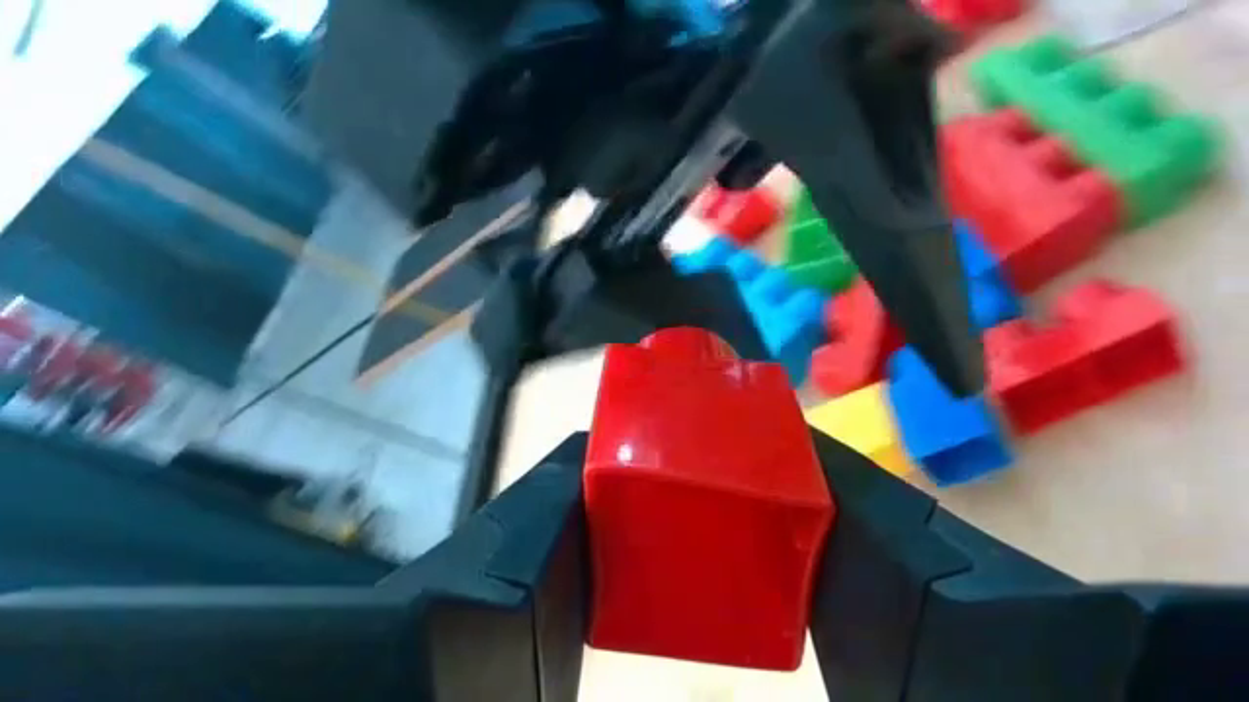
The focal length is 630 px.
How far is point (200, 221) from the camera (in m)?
3.771
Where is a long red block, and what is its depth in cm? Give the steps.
Location: (709, 504)
Edges: (583, 480), (831, 512)
Apparent size = √((831 - 583)² + (512 - 480)²) = 250 px
Physical size ≈ 3.1 cm
Distance from the camera = focal length · physical size / apparent size = 630 · 3.1 / 250 = 7.8 cm
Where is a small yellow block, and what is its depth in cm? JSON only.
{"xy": [851, 418], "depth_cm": 27.9}
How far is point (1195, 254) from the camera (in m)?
0.251
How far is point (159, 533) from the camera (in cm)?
125.0
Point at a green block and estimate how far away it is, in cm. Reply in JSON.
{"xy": [1152, 147], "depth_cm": 25.4}
